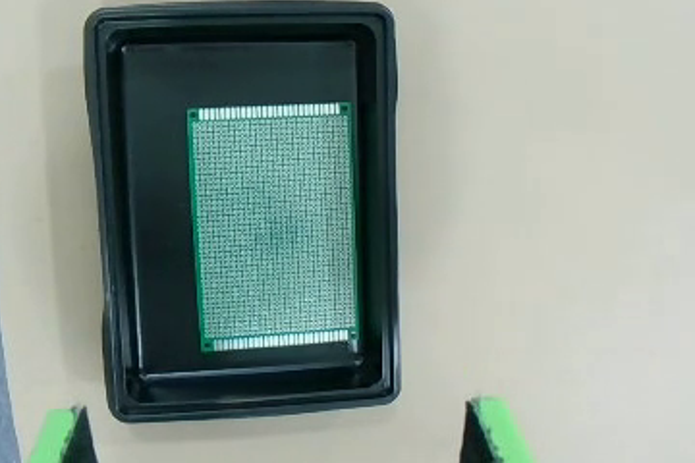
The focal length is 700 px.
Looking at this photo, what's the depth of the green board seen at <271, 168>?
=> Approximately 33.6cm.
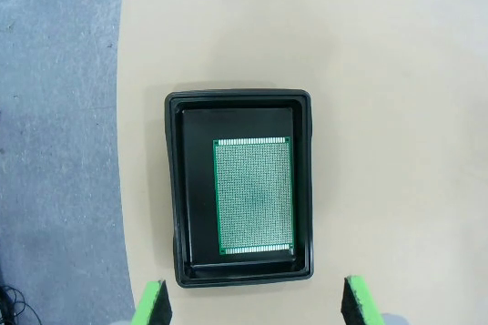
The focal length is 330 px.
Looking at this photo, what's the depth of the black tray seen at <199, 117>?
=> Approximately 32.4cm.
